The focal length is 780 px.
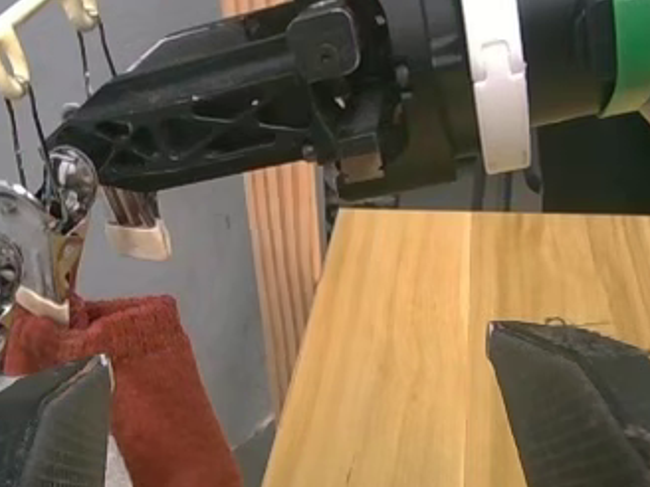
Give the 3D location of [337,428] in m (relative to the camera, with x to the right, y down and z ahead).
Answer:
(0.007, 0.096, 0.397)

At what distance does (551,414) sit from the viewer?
0.293 ft

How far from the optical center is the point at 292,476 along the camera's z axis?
37.0cm

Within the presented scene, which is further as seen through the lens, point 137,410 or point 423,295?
point 423,295

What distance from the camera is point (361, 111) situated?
0.549 ft

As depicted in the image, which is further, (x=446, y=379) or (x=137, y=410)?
(x=446, y=379)

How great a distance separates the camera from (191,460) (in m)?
0.209

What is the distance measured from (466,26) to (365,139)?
29mm

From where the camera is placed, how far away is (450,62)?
0.534 ft

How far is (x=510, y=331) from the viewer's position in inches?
4.15

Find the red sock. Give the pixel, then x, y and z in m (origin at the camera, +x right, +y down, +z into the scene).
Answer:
(187,484), at (-0.038, 0.067, 0.211)

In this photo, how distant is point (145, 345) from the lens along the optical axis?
0.182 m

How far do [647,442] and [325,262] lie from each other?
0.467m

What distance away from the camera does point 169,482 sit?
0.207 meters

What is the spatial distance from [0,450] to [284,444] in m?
0.327

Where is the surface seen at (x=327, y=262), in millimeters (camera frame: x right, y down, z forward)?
(2, 14, 536)

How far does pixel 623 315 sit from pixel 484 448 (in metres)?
0.146
